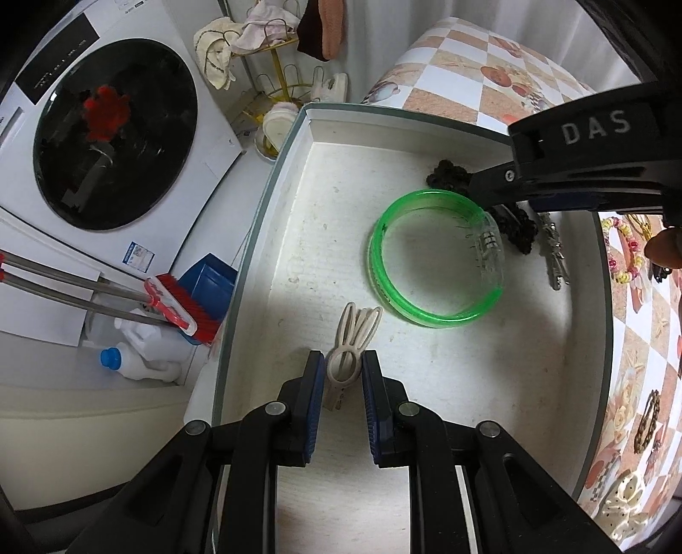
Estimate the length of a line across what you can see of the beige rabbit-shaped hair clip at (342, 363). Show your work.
Physical size: about 5.6 cm
Endpoints: (326, 408), (364, 307)
Apparent size = sqrt((364 - 326)^2 + (408 - 307)^2) = 108 px
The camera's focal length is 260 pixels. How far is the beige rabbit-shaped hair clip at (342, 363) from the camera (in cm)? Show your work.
Distance from the camera = focal length * physical size / apparent size = 260 * 5.6 / 108 = 13.5 cm
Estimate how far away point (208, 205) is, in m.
0.814
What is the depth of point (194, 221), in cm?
80.0
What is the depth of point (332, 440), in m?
0.120
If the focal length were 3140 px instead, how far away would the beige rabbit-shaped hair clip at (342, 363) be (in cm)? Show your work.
Distance from the camera = focal length * physical size / apparent size = 3140 * 5.6 / 108 = 162.8 cm
